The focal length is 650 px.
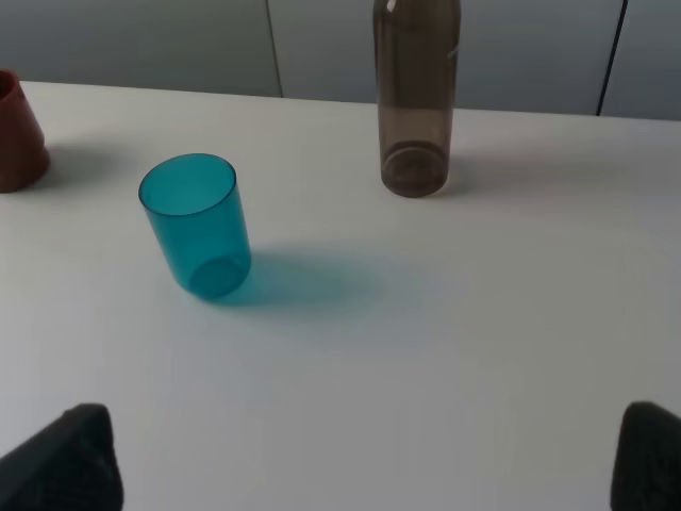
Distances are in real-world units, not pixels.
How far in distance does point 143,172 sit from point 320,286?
22.6cm

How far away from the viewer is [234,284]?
20.50 inches

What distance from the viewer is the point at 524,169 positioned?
0.609 m

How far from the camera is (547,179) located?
59.9 cm

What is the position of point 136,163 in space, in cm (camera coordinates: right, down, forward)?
(-20.0, -9.1, 63.1)

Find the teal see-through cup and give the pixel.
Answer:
(199,224)

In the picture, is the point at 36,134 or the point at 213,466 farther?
the point at 36,134

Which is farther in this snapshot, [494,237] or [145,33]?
[145,33]

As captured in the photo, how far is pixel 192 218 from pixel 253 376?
121 mm

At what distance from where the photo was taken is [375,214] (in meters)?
0.575

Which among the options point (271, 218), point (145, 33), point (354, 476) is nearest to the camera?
point (354, 476)

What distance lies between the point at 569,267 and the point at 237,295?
0.883 ft

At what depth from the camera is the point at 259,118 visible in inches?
26.38

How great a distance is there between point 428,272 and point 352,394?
12.9cm

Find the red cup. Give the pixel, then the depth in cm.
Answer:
(18, 132), 58.5 cm

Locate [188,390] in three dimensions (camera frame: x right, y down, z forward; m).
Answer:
(-0.109, 0.095, 0.463)

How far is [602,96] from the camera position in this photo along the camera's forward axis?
0.783 metres

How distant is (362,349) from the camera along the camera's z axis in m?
0.480

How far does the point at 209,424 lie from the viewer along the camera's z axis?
0.443m
